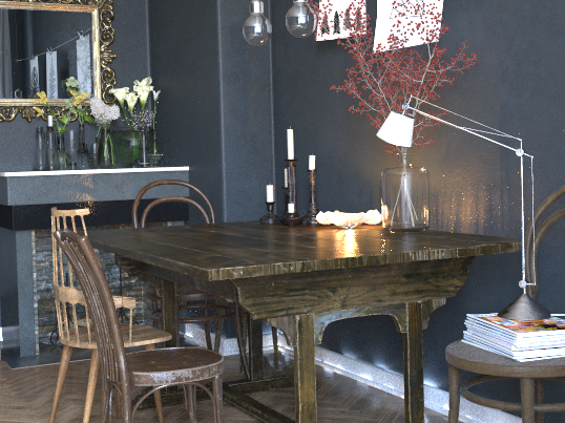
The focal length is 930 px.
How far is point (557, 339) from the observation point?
250 centimetres

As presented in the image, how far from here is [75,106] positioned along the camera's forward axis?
544 cm

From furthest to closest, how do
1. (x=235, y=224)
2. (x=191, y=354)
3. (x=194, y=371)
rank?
(x=235, y=224) > (x=191, y=354) > (x=194, y=371)

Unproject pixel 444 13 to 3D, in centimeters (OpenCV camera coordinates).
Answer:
(62, -76, 352)

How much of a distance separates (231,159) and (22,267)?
123 cm

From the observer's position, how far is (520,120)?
10.4 ft

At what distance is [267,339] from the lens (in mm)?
4923

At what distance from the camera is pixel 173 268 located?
2.68 meters

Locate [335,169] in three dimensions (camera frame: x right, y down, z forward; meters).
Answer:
(0.25, -0.20, 4.34)

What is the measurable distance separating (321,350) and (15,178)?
5.91ft

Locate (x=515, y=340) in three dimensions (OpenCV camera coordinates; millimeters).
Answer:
(620, 344, 2477)

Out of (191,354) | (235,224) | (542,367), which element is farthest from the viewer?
(235,224)

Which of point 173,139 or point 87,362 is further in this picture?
point 173,139

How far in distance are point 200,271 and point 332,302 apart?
0.50 m

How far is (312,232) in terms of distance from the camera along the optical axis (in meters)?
3.50

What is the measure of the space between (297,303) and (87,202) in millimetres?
2525

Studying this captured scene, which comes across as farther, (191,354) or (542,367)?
(191,354)

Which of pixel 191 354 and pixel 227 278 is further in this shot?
pixel 191 354

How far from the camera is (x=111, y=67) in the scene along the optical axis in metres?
5.63

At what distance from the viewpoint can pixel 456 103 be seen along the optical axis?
3485 mm

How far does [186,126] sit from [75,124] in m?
0.76

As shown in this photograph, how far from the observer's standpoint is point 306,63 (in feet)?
14.9

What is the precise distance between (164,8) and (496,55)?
8.91 ft
